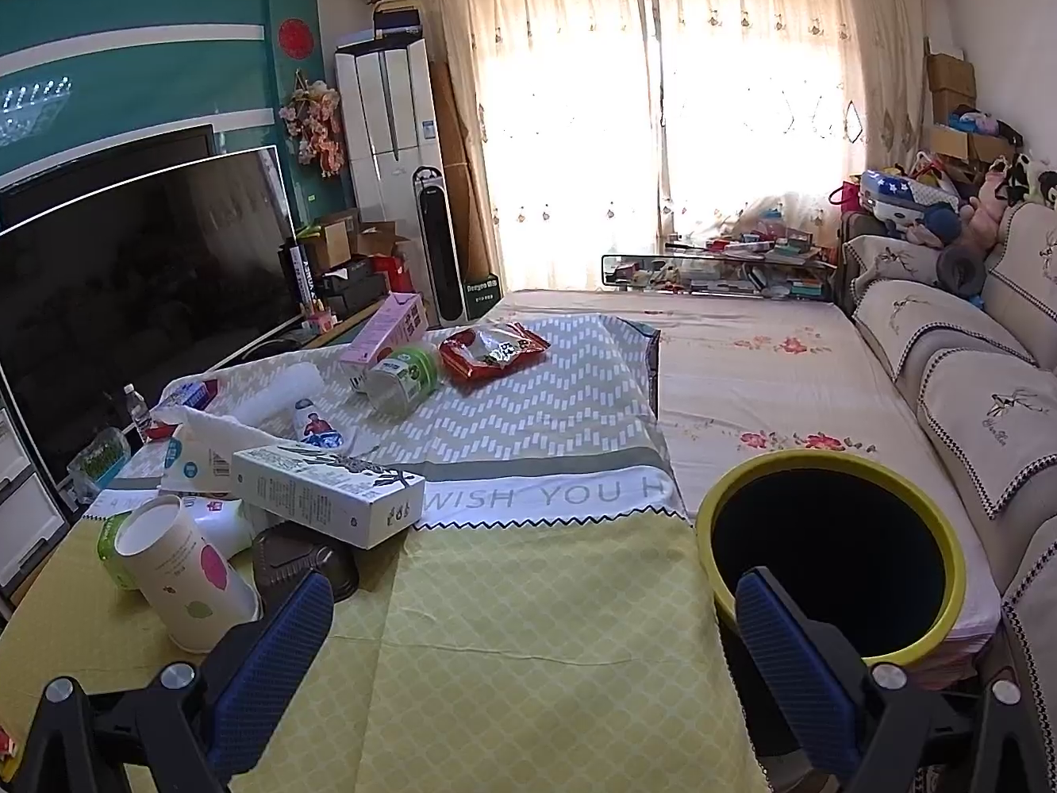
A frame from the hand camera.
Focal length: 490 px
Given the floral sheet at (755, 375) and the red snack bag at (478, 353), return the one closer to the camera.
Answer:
the red snack bag
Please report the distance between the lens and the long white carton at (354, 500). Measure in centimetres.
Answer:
25.6 centimetres
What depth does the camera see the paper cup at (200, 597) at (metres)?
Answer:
0.219 metres
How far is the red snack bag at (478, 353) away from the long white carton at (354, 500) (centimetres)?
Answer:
27.2 centimetres
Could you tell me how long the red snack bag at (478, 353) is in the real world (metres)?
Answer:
0.109 metres
